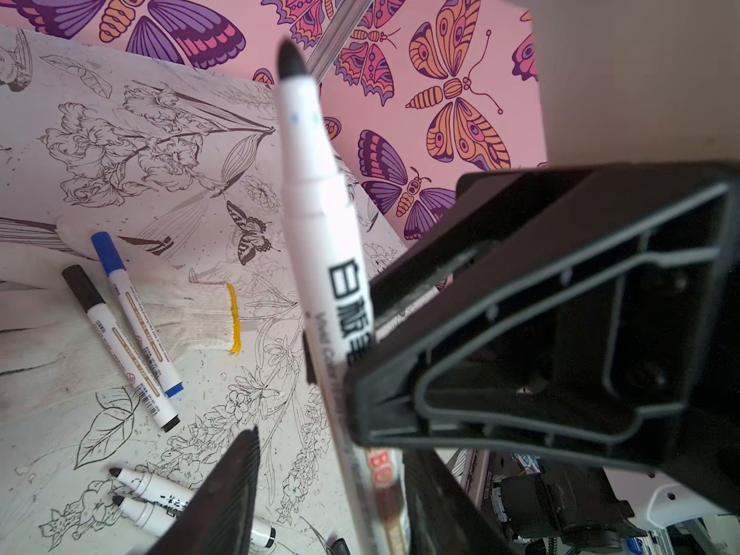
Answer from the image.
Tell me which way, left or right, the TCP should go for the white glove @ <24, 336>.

left

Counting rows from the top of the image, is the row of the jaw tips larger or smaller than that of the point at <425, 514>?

smaller

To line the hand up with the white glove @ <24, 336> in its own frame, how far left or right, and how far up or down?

20.5 centimetres left and 4.2 centimetres down

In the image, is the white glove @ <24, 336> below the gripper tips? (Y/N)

N

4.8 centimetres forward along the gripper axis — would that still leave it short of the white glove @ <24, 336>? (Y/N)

Y

